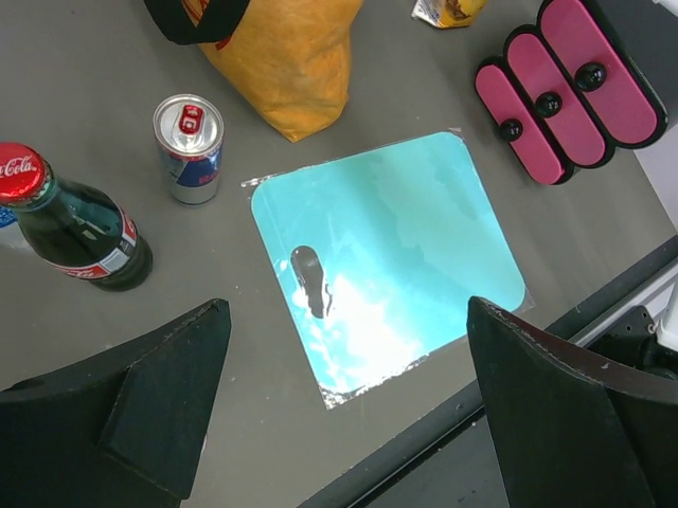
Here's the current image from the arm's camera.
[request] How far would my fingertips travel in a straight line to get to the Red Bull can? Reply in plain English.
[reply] Approximately 23.5 cm.
